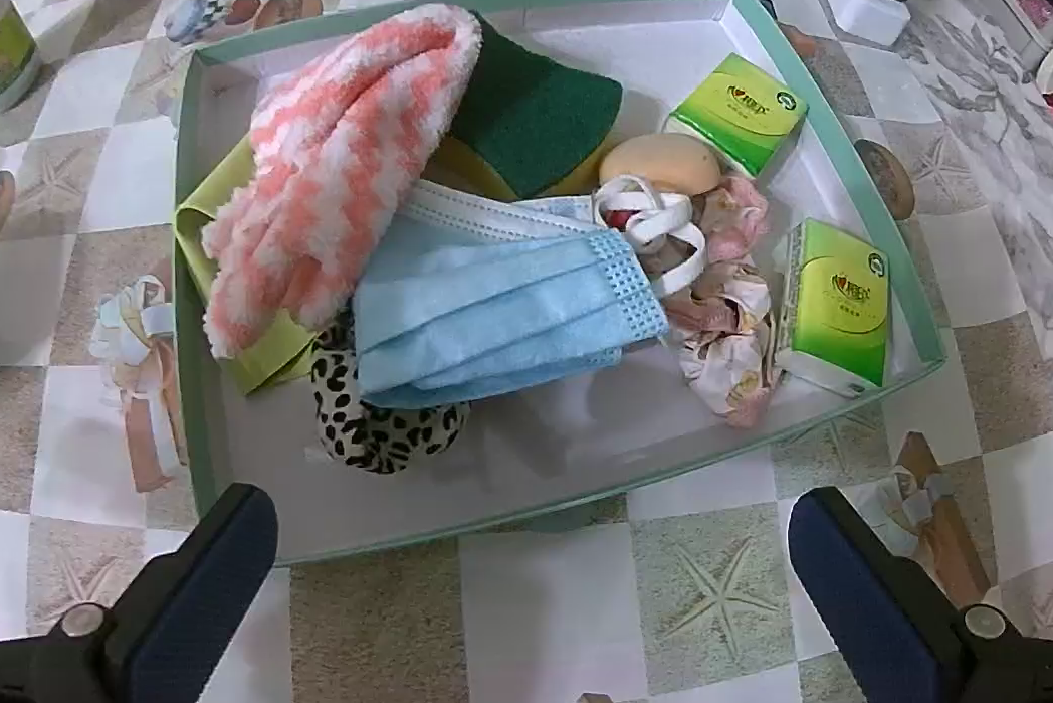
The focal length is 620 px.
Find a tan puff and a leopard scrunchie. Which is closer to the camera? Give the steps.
Tan puff: at (663, 165), depth ≈ 22.7 cm
Leopard scrunchie: at (383, 422), depth ≈ 17.7 cm
Depths: 17.7 < 22.7
Answer: leopard scrunchie
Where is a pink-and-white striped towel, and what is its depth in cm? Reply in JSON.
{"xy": [357, 133], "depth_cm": 18.5}
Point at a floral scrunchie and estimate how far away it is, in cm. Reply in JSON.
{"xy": [728, 324], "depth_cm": 21.7}
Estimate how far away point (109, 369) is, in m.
0.212
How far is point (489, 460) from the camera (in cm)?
21.2
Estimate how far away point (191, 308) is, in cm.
20.1
